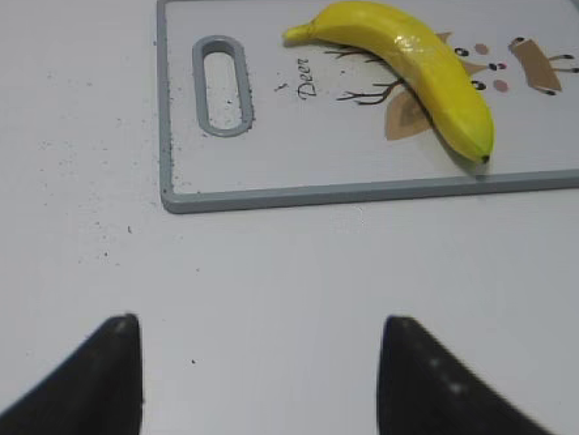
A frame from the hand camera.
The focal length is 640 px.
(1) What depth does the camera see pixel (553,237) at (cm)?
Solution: It's 41.4 cm away.
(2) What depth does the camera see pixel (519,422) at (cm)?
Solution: It's 8.6 cm away.
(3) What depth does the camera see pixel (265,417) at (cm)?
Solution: It's 33.8 cm away.
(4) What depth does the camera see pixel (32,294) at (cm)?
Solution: It's 37.3 cm away.
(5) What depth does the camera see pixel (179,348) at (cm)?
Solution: It's 35.8 cm away.
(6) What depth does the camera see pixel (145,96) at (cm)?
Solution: It's 47.6 cm away.
